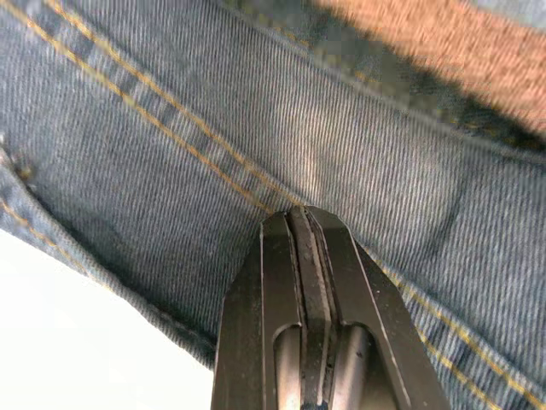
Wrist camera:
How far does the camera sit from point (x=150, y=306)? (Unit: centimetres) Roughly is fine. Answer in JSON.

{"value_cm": 9}

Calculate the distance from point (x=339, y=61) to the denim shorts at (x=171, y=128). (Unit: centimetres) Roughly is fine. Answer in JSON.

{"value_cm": 5}

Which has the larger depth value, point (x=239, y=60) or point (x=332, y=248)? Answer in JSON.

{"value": "point (x=239, y=60)"}

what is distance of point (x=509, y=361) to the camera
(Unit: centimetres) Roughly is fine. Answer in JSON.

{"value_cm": 8}

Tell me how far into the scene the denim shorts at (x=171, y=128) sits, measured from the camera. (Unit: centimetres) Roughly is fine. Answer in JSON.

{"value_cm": 9}

